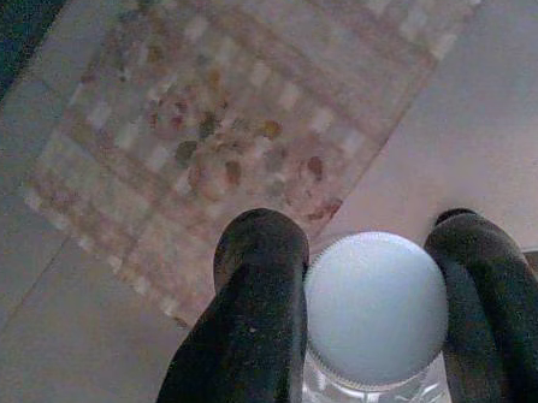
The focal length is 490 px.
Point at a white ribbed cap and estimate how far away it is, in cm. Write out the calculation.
Pixel: (377, 316)
Edge pixels: (371, 232), (382, 384)
Span in pixels = √((382 - 371)² + (384 - 232)²) = 152 px
True span ≈ 2.7 cm
Distance = focal length × true span / span in pixels = 490 × 2.7 / 152 = 8.7 cm
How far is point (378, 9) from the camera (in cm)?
63.6
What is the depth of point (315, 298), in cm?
8.6
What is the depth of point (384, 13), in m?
0.635
